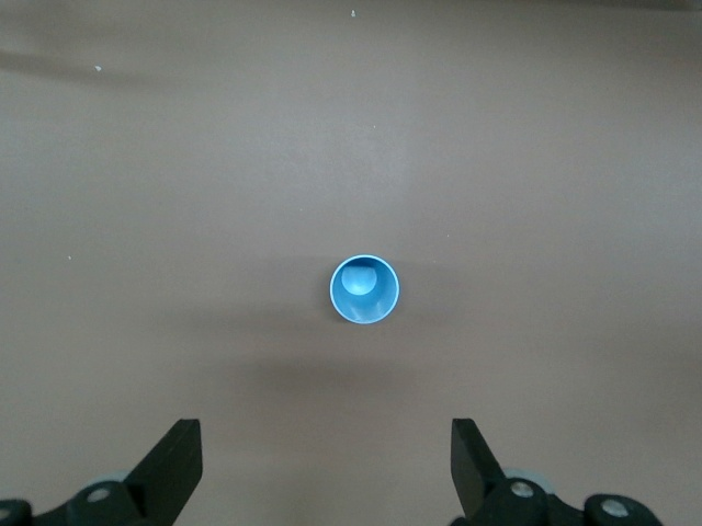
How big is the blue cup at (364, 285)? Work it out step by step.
Real size ≈ 9.0 cm
Edge pixels: (364, 254), (364, 323)
Size in the image = 323 − 254 = 69 px
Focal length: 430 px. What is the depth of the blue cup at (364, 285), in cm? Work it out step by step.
Depth = focal length × real size / size in the image = 430 × 9.0 / 69 = 56.1 cm
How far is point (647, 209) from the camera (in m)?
0.587
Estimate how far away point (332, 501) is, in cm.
61.9
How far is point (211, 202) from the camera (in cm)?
55.3
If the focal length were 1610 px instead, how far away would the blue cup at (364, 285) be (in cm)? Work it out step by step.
Depth = focal length × real size / size in the image = 1610 × 9.0 / 69 = 210.0 cm
